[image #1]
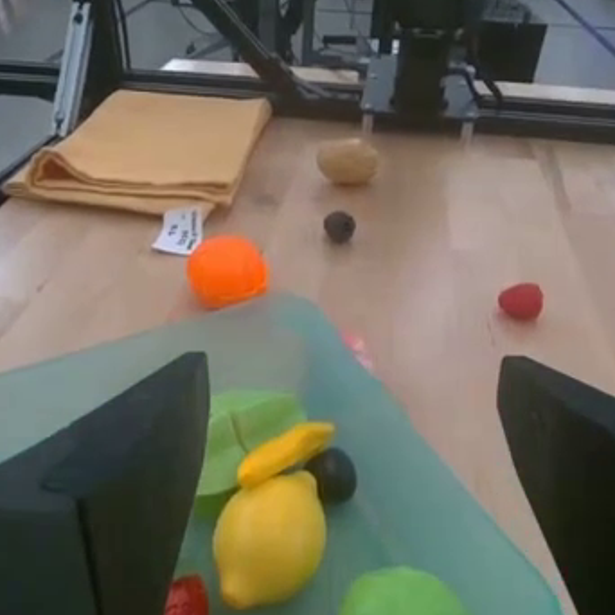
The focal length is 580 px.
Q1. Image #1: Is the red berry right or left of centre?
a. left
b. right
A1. a

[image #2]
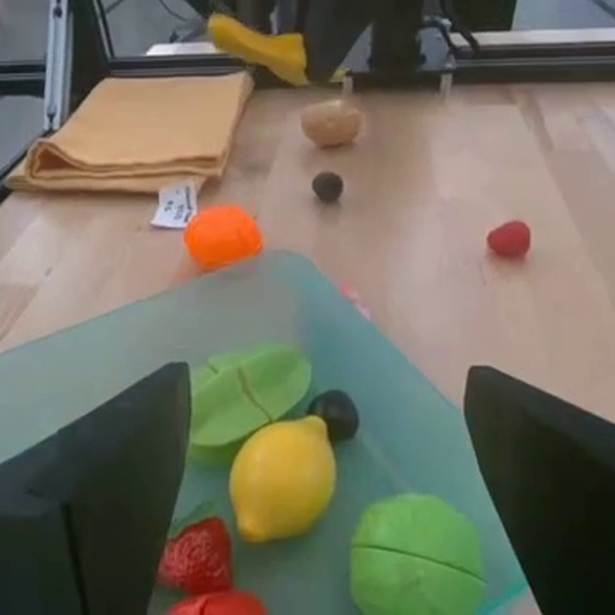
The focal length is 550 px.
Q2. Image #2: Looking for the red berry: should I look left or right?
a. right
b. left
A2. a

